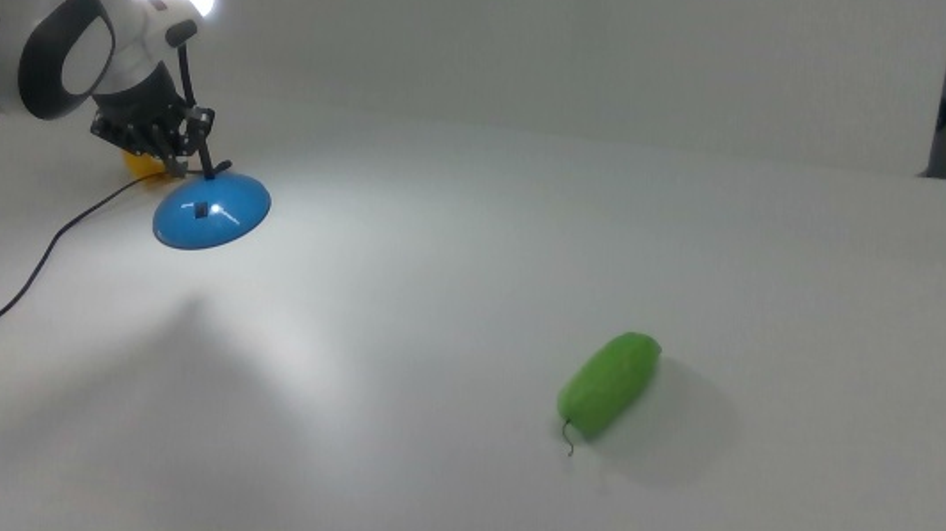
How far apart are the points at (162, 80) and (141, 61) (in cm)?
5.2
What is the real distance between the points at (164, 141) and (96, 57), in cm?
21.0
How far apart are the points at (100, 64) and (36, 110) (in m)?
0.066
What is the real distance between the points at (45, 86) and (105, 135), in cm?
25.4
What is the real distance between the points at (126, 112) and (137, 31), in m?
0.095
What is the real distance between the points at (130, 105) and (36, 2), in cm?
18.2
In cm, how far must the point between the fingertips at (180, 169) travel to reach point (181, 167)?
1.8
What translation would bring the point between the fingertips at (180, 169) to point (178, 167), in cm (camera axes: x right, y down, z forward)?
0.3, -0.2, -2.1
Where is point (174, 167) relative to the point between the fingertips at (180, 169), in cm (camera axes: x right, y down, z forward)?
0.0, -0.2, -2.3
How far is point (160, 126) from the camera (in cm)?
107.1
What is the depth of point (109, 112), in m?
1.030
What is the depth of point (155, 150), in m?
1.117
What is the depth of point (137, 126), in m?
1.079
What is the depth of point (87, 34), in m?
0.875
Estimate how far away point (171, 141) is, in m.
1.104
